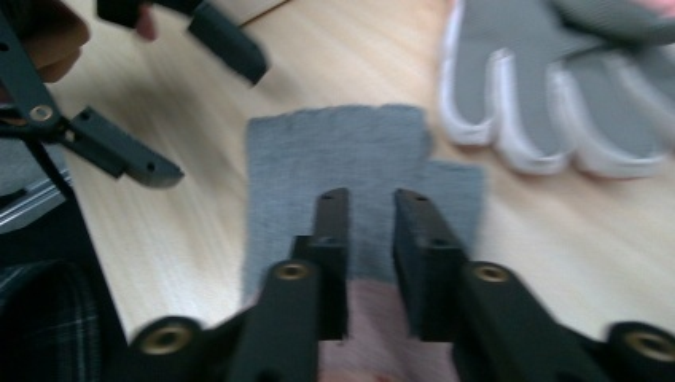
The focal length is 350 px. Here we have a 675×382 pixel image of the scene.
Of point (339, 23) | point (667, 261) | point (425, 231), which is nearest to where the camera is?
point (425, 231)

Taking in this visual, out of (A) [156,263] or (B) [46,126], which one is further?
(A) [156,263]

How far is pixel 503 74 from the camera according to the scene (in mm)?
168

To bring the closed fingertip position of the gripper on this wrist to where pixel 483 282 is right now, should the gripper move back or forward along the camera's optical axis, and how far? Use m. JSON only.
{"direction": "back", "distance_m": 0.048}

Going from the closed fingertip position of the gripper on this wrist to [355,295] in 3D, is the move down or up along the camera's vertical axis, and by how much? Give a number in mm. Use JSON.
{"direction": "down", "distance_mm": 37}

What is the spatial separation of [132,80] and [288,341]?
0.26 m

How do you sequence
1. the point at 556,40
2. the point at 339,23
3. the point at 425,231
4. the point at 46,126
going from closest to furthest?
the point at 425,231
the point at 46,126
the point at 556,40
the point at 339,23

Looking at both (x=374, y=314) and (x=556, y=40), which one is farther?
(x=556, y=40)

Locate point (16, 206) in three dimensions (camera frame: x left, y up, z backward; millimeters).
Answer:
(940, -46, -1009)

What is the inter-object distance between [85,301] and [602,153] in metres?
0.32

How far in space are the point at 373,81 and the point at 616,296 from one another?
0.519ft

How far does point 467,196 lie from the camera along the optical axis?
0.16 meters

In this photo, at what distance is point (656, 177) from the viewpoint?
157 millimetres

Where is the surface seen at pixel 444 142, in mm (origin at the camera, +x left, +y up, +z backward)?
(-57, 25, -182)

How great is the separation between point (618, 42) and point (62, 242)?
1.252 ft

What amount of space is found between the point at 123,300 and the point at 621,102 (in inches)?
9.55

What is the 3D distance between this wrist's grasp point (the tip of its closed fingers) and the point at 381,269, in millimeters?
45

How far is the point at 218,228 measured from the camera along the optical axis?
6.98 inches

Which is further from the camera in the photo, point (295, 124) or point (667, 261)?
point (295, 124)

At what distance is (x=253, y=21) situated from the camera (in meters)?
0.26

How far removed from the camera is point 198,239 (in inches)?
6.93

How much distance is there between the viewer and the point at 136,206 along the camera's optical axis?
0.19 m

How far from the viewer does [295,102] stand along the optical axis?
21.2 centimetres

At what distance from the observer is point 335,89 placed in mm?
212

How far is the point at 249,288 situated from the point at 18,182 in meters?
1.29

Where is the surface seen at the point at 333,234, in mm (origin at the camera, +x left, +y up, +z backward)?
(1, -10, -76)

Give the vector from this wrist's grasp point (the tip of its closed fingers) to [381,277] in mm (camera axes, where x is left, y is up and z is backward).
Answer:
(-10, -30, -33)
